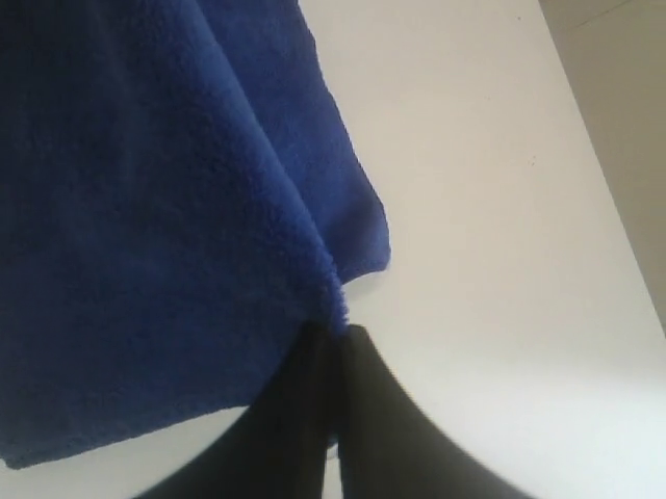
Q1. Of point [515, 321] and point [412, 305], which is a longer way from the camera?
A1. Point [515, 321]

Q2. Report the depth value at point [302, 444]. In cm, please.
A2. 7.1 centimeters

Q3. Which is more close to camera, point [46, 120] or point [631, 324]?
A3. Point [46, 120]

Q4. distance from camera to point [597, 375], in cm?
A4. 39.6 centimeters

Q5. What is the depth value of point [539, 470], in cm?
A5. 34.1 centimeters

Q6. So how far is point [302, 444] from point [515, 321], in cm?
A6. 31.4 centimeters

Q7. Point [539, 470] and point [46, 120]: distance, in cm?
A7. 34.7 centimeters

